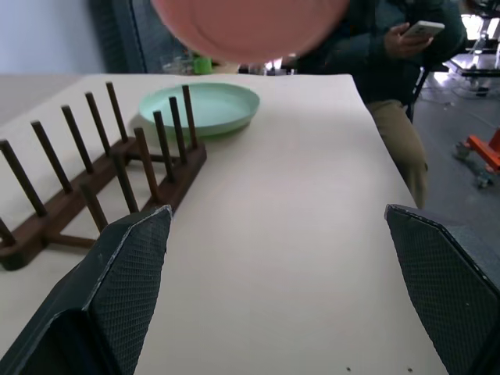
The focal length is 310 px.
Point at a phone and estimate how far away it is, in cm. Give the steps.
Location: (423, 29)
Endpoints: (408, 29), (444, 27)
Span in the image = √((444 − 408)² + (29 − 27)²) = 36 px
Physical span ≈ 8.7 cm
Distance = focal length × physical span ÷ span in the image = 310 × 8.7 ÷ 36 = 74.9 cm
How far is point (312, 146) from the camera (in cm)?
41.6
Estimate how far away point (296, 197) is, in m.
0.330
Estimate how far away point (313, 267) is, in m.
0.253
